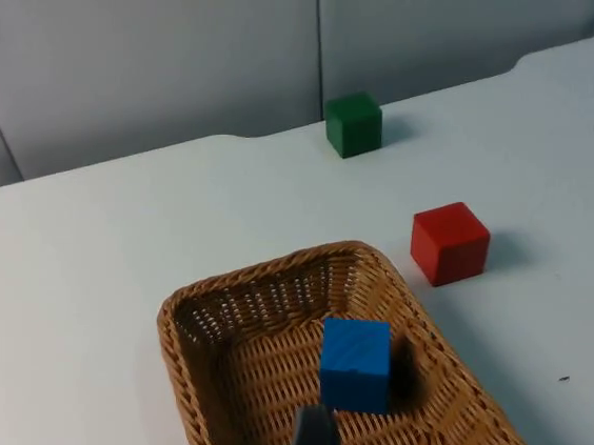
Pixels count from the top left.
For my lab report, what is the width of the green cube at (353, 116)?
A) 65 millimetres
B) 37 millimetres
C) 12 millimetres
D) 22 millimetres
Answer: A) 65 millimetres
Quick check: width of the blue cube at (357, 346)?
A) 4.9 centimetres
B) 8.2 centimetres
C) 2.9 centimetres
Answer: A) 4.9 centimetres
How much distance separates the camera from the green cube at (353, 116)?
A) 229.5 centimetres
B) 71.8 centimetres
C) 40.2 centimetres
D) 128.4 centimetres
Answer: B) 71.8 centimetres
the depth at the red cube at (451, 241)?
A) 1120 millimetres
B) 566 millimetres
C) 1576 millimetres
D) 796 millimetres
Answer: B) 566 millimetres
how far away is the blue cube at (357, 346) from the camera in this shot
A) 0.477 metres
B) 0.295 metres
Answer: A) 0.477 metres
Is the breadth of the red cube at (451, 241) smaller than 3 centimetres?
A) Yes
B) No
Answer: B) No
